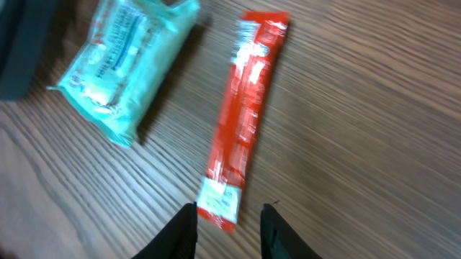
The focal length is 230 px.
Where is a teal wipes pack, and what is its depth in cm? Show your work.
Location: (109, 83)
Endpoints: (88, 36), (163, 75)
Apparent size = √((163 - 88)² + (75 - 36)²) = 85 px
Actual size ≈ 6.6 cm
Distance = focal length × actual size / apparent size = 230 × 6.6 / 85 = 17.9 cm
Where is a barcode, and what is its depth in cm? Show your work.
Location: (247, 27)
Endpoints: (231, 61), (250, 22)
Apparent size = √((250 - 231)² + (61 - 22)²) = 43 px
Actual size ≈ 3.0 cm
Distance = focal length × actual size / apparent size = 230 × 3.0 / 43 = 16.0 cm
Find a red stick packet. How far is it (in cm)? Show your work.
Location: (261, 31)
Endpoints: (220, 113), (258, 122)
Apparent size = √((258 - 220)² + (122 - 113)²) = 39 px
Actual size ≈ 2.7 cm
Distance = focal length × actual size / apparent size = 230 × 2.7 / 39 = 15.9 cm
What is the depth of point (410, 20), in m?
0.14
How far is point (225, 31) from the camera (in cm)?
17.6
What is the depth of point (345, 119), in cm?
14.7
